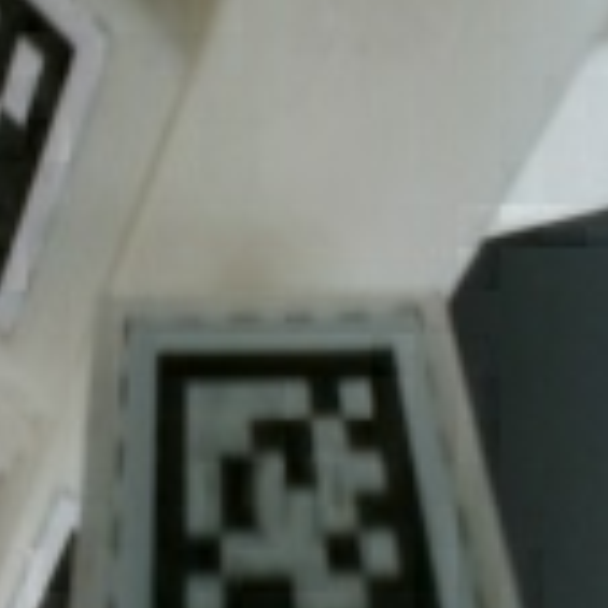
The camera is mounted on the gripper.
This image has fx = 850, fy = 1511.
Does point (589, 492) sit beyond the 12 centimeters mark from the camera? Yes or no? Yes
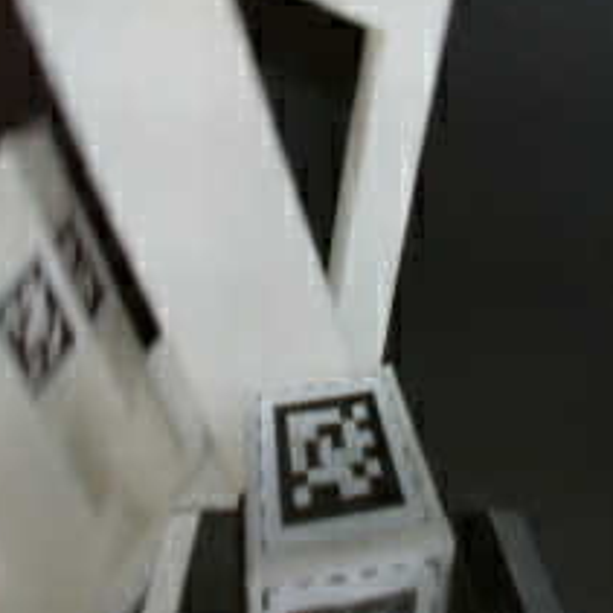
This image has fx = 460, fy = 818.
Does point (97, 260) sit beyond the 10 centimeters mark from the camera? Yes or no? Yes
